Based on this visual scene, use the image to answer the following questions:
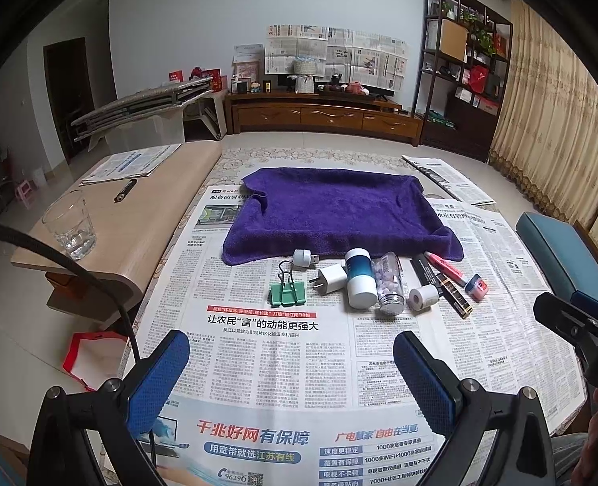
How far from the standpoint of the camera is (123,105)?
3.251ft

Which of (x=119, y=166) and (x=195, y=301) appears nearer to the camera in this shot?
(x=195, y=301)

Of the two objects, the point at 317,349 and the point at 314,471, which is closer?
the point at 314,471

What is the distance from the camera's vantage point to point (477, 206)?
518 millimetres

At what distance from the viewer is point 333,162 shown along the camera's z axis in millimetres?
611

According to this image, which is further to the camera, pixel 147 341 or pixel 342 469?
pixel 147 341

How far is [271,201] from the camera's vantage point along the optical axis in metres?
0.451

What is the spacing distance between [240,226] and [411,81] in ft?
8.902

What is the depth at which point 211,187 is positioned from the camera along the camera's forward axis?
0.503 m

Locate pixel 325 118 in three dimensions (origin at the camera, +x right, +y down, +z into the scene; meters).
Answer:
(0.245, -1.129, 2.002)

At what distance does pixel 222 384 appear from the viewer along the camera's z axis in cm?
21.4

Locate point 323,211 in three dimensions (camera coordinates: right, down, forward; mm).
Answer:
(43, -55, 432)

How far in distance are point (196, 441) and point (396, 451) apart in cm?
19.9

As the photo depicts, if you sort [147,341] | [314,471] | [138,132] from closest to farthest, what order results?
[314,471], [147,341], [138,132]

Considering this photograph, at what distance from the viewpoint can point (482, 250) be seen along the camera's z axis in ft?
1.265

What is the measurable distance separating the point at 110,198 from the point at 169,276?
0.267 m

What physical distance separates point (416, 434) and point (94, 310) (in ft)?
1.935

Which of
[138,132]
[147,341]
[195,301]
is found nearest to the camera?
[147,341]

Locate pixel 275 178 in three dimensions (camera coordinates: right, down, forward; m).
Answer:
(-0.048, -0.132, 0.486)

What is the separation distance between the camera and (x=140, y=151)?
0.584 meters

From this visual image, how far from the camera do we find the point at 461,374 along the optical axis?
218mm

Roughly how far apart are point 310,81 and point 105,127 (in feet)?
5.424

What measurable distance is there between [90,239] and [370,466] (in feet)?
1.566
